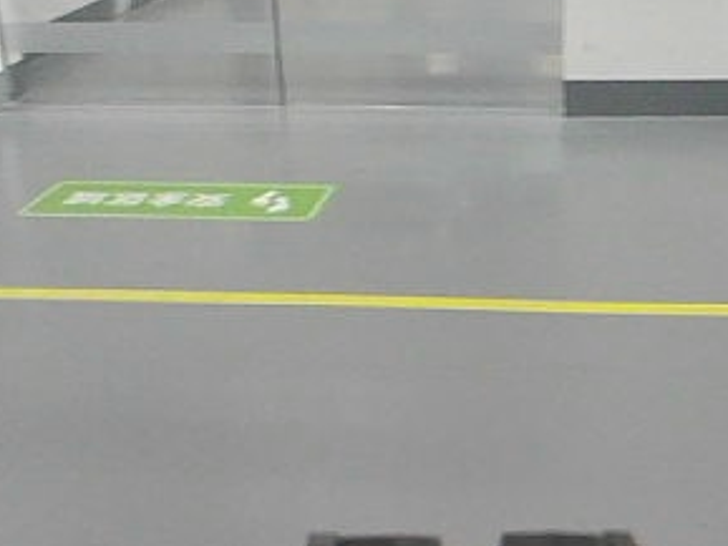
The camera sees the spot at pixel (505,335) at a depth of 7.7 ft.
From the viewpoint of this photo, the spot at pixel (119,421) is 6.7 ft away.
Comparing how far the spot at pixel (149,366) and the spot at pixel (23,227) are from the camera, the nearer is the spot at pixel (149,366).
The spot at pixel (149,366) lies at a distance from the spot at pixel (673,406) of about 3.0 ft.
